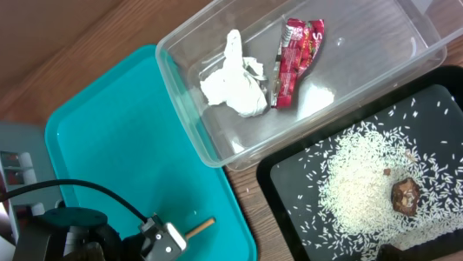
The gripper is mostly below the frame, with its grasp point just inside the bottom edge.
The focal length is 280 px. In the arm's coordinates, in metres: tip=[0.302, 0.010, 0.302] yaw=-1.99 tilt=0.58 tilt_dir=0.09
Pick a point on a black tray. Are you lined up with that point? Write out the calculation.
Black tray: pixel (455, 81)
Spot straight below the gripper: (307, 195)
Offset right in the image ~ 0.175 m
Offset up in the image ~ 0.139 m
Image right, in the arm's axes = (cos(yaw), sin(yaw)) = (cos(-1.99), sin(-1.99)) = (-0.407, -0.913)
Image up, in the arm's axes = (-sin(yaw), cos(yaw)) = (0.913, -0.407)
Move = offset right * image right + offset up * image up = 0.175 * (-0.407, -0.913) + 0.139 * (0.913, -0.407) = (0.056, -0.216) m
New position = tip + move = (0.302, 0.010) + (0.056, -0.216) = (0.358, -0.206) m
Distance to move = sqrt(0.056**2 + (-0.216)**2) = 0.223 m
Lined up (within 0.02 m)? 0.223 >= 0.02, so no
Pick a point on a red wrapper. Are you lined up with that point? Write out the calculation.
Red wrapper: pixel (303, 33)
Spot straight below the gripper: (307, 195)
Offset right in the image ~ 0.000 m
Offset up in the image ~ 0.218 m
Image right, in the arm's axes = (cos(yaw), sin(yaw)) = (cos(-1.99), sin(-1.99)) = (-0.407, -0.913)
Image up, in the arm's axes = (-sin(yaw), cos(yaw)) = (0.913, -0.407)
Move = offset right * image right + offset up * image up = 0.000 * (-0.407, -0.913) + 0.218 * (0.913, -0.407) = (0.199, -0.089) m
New position = tip + move = (0.302, 0.010) + (0.199, -0.089) = (0.501, -0.079) m
Distance to move = sqrt(0.199**2 + (-0.089)**2) = 0.218 m
Lined up (within 0.02 m)? 0.218 >= 0.02, so no
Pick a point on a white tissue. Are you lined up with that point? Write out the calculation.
White tissue: pixel (229, 86)
Spot straight below the gripper: (307, 195)
Offset right in the image ~ -0.100 m
Offset up in the image ~ 0.150 m
Image right, in the arm's axes = (cos(yaw), sin(yaw)) = (cos(-1.99), sin(-1.99)) = (-0.407, -0.913)
Image up, in the arm's axes = (-sin(yaw), cos(yaw)) = (0.913, -0.407)
Move = offset right * image right + offset up * image up = -0.100 * (-0.407, -0.913) + 0.150 * (0.913, -0.407) = (0.178, 0.030) m
New position = tip + move = (0.302, 0.010) + (0.178, 0.030) = (0.480, 0.040) m
Distance to move = sqrt(0.178**2 + 0.030**2) = 0.181 m
Lined up (within 0.02 m)? 0.181 >= 0.02, so no
